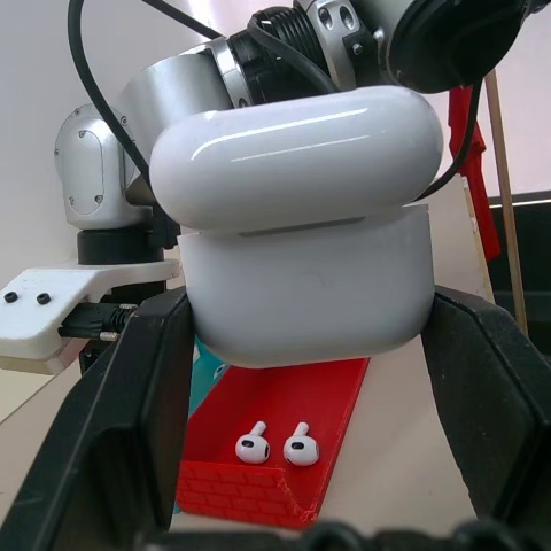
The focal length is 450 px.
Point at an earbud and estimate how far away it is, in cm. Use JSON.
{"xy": [251, 448], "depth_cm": 23.6}
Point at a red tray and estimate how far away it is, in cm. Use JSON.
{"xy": [277, 493], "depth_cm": 19.2}
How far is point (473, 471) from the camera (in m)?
0.07
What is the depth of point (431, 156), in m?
0.07
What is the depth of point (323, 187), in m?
0.07
